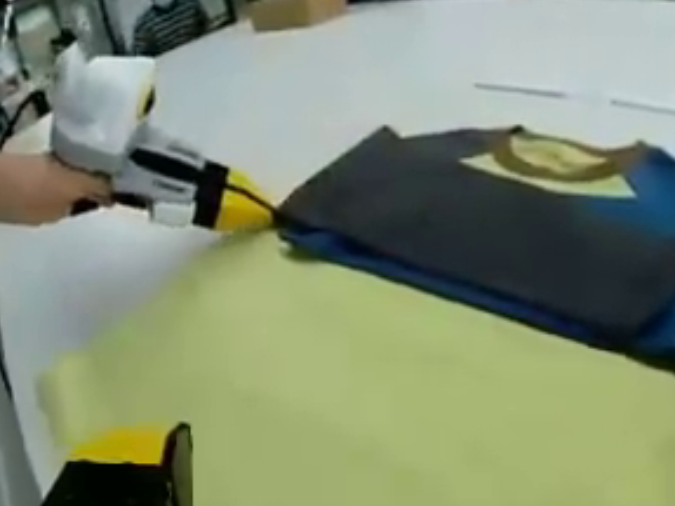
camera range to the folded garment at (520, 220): 30 cm.
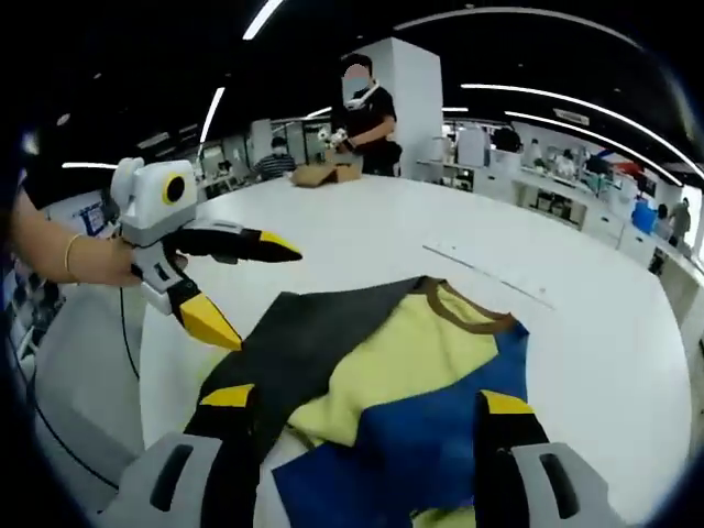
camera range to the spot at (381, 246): 47 cm.
